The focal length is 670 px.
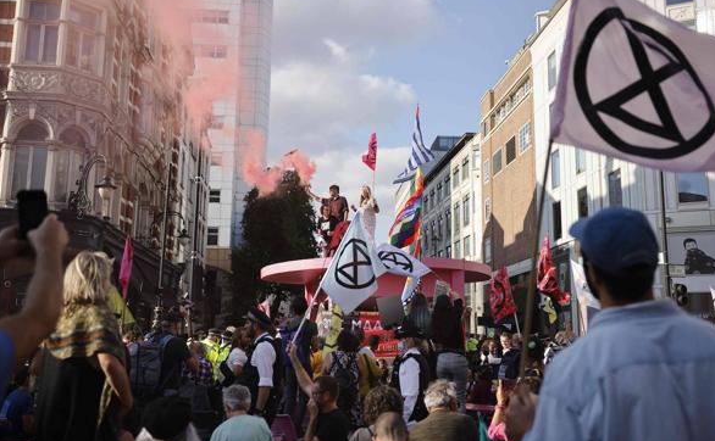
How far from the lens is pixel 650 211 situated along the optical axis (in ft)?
98.5

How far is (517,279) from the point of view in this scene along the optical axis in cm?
4251

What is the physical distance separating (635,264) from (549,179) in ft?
132

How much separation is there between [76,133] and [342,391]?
58.7ft

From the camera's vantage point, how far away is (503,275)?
19.8m

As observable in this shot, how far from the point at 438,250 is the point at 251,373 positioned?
194ft

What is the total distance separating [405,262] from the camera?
41.4 feet

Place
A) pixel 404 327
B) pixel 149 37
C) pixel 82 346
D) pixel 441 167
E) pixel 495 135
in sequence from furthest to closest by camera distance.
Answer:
pixel 441 167 > pixel 495 135 > pixel 149 37 > pixel 404 327 > pixel 82 346

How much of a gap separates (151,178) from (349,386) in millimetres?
25672

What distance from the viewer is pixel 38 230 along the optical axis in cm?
214

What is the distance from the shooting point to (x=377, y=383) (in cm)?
830

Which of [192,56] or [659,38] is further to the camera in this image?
[192,56]

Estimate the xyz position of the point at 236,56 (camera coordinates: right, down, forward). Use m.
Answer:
(-12.43, -16.80, 69.04)

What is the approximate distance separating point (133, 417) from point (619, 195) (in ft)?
98.3

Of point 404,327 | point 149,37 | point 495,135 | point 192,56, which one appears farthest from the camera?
point 495,135

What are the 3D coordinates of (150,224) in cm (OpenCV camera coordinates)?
(-959, 20, 3127)

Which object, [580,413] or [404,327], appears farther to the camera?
[404,327]

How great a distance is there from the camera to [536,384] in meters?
4.97

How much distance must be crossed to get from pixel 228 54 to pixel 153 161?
38474mm

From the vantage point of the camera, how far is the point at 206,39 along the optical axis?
56.8 metres

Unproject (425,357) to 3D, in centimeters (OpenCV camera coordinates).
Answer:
(88, 178, 872)

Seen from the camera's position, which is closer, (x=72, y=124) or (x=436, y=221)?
(x=72, y=124)

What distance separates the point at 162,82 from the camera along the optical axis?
32743mm
